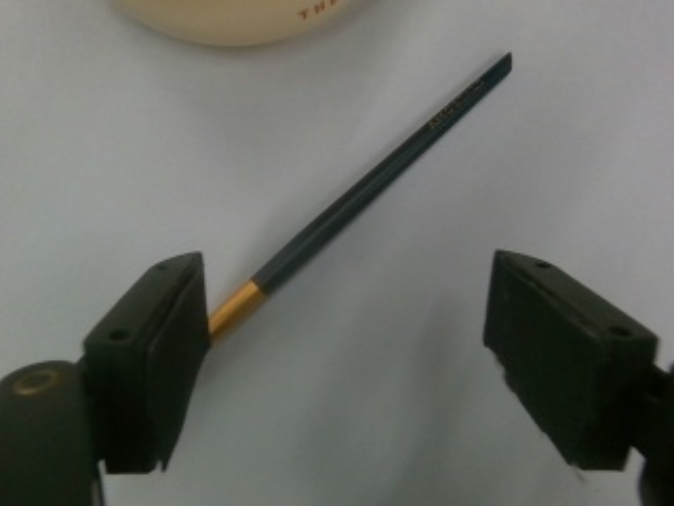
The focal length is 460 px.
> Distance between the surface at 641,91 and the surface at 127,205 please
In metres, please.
0.170 metres
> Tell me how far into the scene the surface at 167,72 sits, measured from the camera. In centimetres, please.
13.6 centimetres
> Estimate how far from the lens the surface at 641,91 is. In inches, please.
6.2 inches
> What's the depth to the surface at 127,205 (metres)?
0.134 metres
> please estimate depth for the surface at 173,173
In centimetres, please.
13.6 centimetres
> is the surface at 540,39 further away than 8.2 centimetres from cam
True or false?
true
